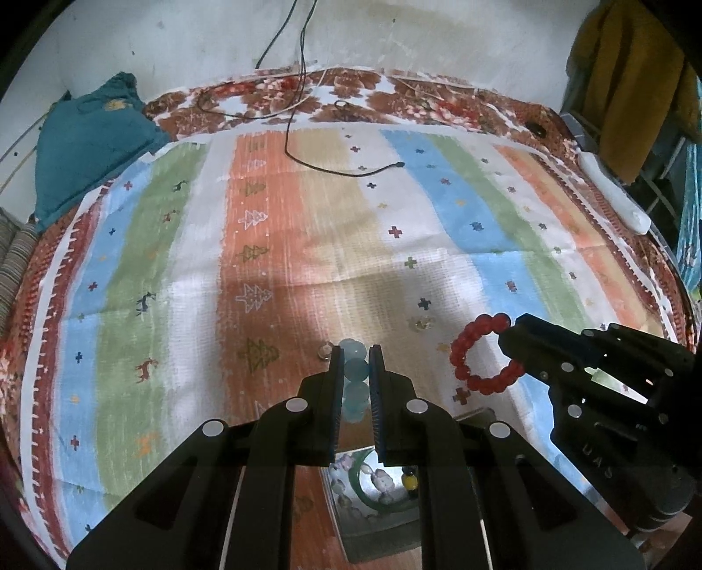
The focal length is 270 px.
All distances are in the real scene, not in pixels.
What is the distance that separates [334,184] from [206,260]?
0.23 meters

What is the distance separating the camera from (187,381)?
0.722 ft

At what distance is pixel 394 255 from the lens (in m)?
0.34

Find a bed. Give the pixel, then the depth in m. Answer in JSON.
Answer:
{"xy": [438, 95], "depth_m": 0.681}

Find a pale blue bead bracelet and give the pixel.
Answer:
(355,377)

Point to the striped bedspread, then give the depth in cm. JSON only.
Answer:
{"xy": [272, 246], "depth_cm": 32.6}

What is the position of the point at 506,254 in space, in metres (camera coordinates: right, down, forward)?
(0.229, -0.053, 0.362)

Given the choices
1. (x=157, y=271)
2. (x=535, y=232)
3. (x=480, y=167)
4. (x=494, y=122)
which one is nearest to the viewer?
(x=157, y=271)

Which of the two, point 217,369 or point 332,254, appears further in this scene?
point 332,254

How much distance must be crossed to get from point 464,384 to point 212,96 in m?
0.91

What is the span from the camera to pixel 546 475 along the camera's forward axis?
0.134ft

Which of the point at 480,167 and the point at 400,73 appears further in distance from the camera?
the point at 400,73

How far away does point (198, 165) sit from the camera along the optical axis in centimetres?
40.9

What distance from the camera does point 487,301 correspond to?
314 mm

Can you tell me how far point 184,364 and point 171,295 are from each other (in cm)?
8.8

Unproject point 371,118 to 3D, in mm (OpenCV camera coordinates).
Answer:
(42, -432, 582)

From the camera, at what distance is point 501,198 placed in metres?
0.46

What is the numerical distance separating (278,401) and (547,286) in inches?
16.02

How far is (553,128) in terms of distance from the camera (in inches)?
28.24

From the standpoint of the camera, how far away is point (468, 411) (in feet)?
0.79

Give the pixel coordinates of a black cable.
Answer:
(354, 175)
